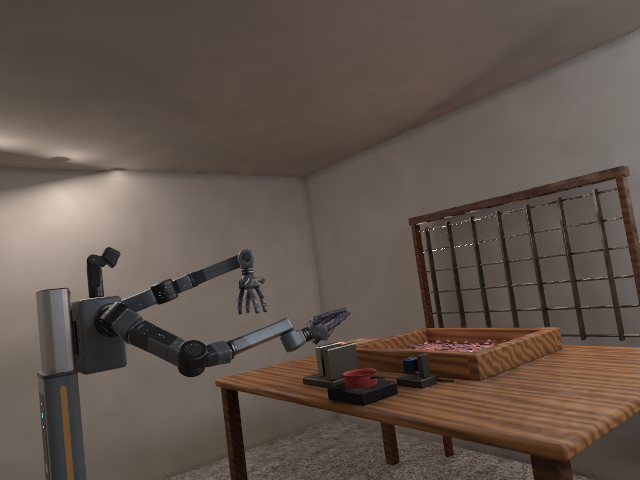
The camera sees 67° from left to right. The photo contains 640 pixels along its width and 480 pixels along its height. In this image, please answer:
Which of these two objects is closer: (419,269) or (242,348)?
(242,348)

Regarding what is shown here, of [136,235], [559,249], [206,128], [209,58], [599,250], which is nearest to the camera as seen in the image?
[209,58]

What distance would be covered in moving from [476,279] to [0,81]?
2758mm

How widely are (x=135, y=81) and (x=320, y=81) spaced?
88.2cm

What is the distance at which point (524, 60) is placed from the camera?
2505mm

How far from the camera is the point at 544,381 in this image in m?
1.67

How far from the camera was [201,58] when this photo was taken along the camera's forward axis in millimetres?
2039

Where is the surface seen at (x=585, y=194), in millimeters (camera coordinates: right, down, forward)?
(1413, -242, 2550)

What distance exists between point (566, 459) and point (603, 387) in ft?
1.74

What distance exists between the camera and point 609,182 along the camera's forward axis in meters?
2.46

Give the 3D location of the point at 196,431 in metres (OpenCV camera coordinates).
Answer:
(-0.926, 1.436, 3.592)

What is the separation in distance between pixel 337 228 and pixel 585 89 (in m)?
2.20

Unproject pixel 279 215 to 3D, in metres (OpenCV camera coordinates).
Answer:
(-0.366, -0.221, 4.327)

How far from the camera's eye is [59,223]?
127.90 inches

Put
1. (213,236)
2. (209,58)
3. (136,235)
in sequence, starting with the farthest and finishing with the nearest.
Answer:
(213,236), (136,235), (209,58)

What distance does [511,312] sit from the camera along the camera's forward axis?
2925 mm

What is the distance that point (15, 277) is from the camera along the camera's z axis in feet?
10.01

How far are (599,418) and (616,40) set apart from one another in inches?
79.09

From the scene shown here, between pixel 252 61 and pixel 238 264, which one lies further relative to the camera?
pixel 238 264

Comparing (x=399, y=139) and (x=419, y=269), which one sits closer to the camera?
(x=419, y=269)

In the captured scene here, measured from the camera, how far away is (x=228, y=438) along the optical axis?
2519 millimetres

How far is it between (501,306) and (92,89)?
2.56 m

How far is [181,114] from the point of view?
2.62 meters
